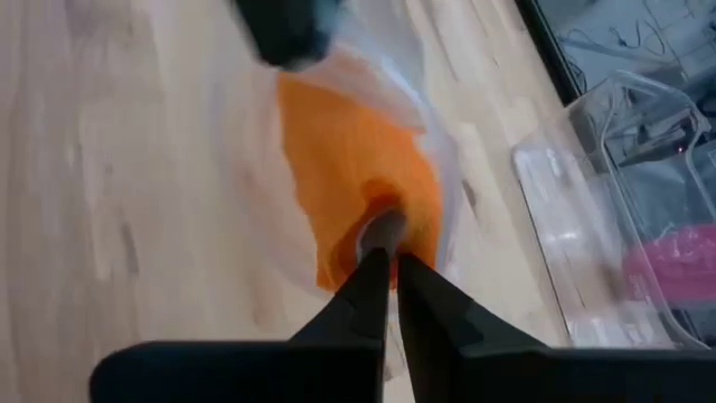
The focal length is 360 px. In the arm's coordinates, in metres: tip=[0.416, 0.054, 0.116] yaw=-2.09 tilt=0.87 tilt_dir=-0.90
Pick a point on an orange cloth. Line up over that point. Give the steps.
Orange cloth: pixel (358, 191)
Going straight down, the gripper lands at: (294, 314)
Error right in the image: about -0.010 m (measured parallel to the ground, though from here the point appears right of the landing spot)
Error up in the image: about 0.024 m
Image right, in the arm's axes = (cos(yaw), sin(yaw)) = (cos(-2.09), sin(-2.09)) = (-0.496, -0.868)
Image up, in the arm's axes = (-sin(yaw), cos(yaw)) = (0.868, -0.496)
Move = error right * image right + error up * image up = -0.010 * (-0.496, -0.868) + 0.024 * (0.868, -0.496) = (0.026, -0.003) m
New position = tip + move = (0.416, 0.054) + (0.026, -0.003) = (0.442, 0.051) m
Length of the move = sqrt(0.026^2 + (-0.003)^2) = 0.026 m
Lined up to begin with (within 0.02 m)? 0.026 >= 0.02, so no
